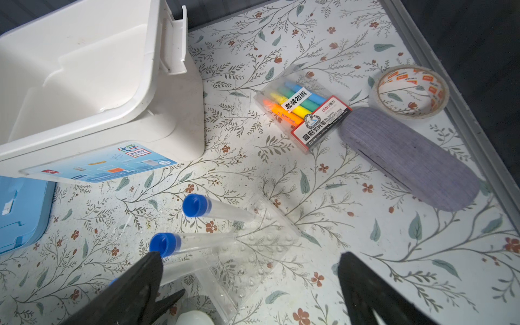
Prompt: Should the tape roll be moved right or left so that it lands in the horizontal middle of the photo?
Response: Left.

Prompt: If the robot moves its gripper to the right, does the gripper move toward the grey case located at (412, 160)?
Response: Yes.

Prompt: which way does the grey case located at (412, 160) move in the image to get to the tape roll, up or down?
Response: Up.

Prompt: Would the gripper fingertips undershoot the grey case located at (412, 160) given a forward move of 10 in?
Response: No.

